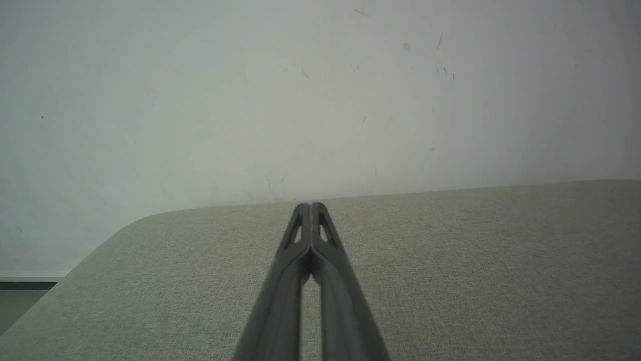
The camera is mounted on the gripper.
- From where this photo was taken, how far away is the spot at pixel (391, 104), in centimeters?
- 51.0 cm
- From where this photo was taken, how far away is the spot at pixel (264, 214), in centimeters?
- 43.9 cm
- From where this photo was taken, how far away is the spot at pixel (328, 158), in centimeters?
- 56.5 cm
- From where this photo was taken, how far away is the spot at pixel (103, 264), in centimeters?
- 36.9 cm
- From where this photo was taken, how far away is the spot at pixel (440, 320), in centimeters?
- 22.1 cm
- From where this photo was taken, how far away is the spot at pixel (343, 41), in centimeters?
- 45.3 cm
